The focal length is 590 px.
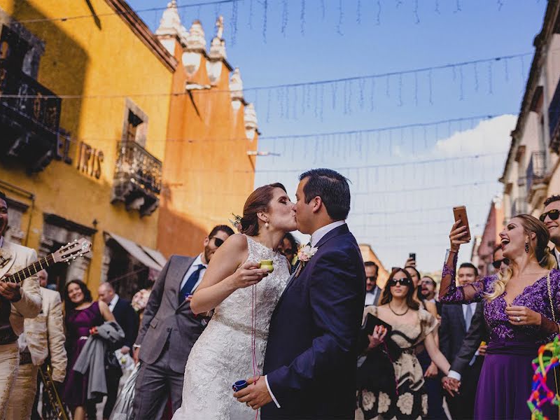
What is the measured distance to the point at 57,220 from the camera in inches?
561

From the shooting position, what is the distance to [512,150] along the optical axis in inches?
1160

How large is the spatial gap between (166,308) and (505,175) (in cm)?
3182

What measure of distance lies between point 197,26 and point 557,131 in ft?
48.5

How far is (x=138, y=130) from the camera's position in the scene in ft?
61.4

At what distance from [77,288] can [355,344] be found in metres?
5.90

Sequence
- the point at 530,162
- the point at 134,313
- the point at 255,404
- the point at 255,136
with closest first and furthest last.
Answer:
1. the point at 255,404
2. the point at 134,313
3. the point at 530,162
4. the point at 255,136

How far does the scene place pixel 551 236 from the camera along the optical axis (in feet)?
13.4

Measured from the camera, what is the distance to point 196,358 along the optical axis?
327cm

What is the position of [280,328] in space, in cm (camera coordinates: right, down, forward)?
(0, 57, 280)

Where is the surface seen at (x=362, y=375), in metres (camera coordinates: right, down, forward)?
(0.78, 1.56, 5.55)

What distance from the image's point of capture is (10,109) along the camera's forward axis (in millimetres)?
11946

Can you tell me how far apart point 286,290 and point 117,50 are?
51.2 ft

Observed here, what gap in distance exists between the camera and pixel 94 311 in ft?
25.1

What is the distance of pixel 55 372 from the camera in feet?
19.8

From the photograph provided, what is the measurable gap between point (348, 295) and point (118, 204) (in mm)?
15570

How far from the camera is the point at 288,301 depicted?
281cm

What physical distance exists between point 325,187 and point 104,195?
47.9 ft

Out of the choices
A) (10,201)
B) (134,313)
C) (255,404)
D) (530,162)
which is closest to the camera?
(255,404)

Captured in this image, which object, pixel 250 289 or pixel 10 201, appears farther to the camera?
pixel 10 201

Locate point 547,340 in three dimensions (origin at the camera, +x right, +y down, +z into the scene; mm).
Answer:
(1564, 763, 3434)

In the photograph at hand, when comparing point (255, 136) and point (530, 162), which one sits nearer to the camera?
point (530, 162)

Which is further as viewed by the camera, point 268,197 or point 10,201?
point 10,201
